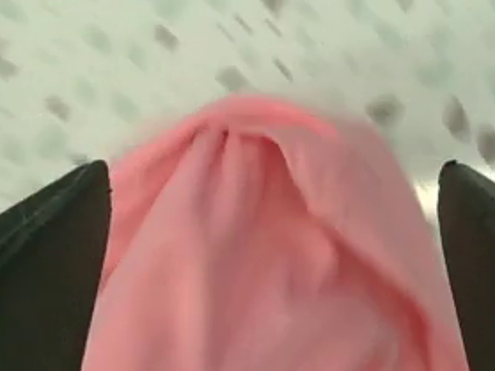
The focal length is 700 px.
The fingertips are 0.24 metres off the table.
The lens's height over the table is 0.39 metres.
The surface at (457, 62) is 0.00 metres above the table.
